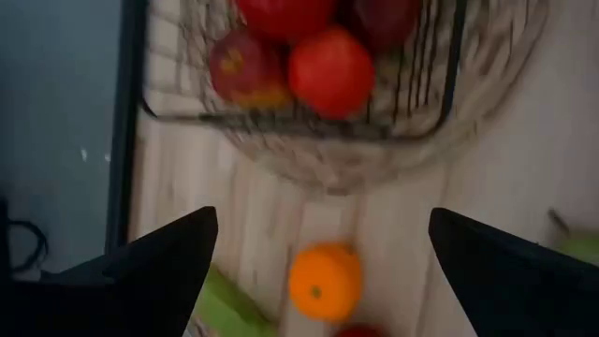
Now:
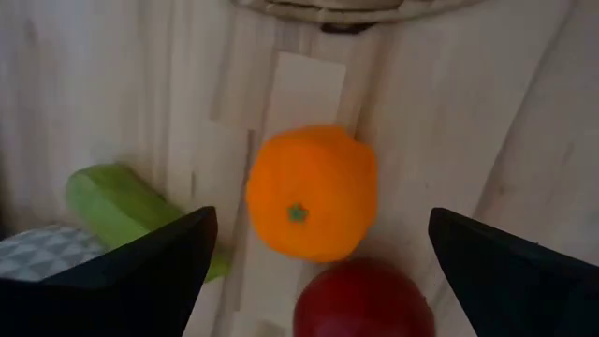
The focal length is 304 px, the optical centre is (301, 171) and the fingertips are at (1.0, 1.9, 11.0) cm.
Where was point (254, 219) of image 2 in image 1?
[292, 296]
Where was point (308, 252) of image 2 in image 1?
[322, 313]
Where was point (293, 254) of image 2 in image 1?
[314, 315]
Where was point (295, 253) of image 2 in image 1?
[315, 314]
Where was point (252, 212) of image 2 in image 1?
[291, 293]
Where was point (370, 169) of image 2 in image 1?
[354, 271]
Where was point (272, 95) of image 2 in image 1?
[302, 226]
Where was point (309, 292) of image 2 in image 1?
out of view
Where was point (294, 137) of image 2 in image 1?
[314, 253]
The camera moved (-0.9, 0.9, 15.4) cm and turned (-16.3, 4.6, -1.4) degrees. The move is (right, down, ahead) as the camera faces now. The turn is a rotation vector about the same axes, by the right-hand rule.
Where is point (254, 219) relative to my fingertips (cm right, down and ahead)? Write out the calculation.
Match in image 1: (292, 296)
Lens distortion: small, but there's too little parallax to triangulate reliably
Depth by eye ≈ 15.5 cm
Right of the camera = (x - centre x) × depth / focal length = (254 - 301) × 15.5 / 304 = -2.4 cm
Down from the camera = (y - centre y) × depth / focal length = (219 - 171) × 15.5 / 304 = 2.4 cm
Offset = (right, down, depth) - fingertips = (-2.4, 2.4, 15.5) - (1.0, 1.9, 11.0) = (-3.4, 0.5, 4.5) cm
Would closing now pinch that exact spot? no
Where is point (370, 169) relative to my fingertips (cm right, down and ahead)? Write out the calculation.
Match in image 1: (354, 271)
Lens distortion: small
Without the rotation = (354, 271) rotated by (16.3, -4.6, 1.4) degrees = (326, 181)
Disparity in x = 326 - 370 = -44 px
Pixels from centre = 326 - 301 = 25 px
Depth = (focal length × move right - pixels from centre × move ahead) / disparity = (304 × (-0.9) - 25 × 15.4) / (-44) = (-273.6 - 385) / (-44) = -658.6 / (-44) = 15.0 cm
Right of the camera = (x - centre x) × depth / focal length = (370 - 301) × 15.0 / 304 = 3.4 cm
Down from the camera = (y - centre y) × depth / focal length = (169 - 171) × 15.0 / 304 = -0.1 cm
Offset = (right, down, depth) - fingertips = (3.4, -0.1, 15.0) - (1.0, 1.9, 11.0) = (2.4, -2.0, 4.0) cm
Would closing now pinch that exact spot? no
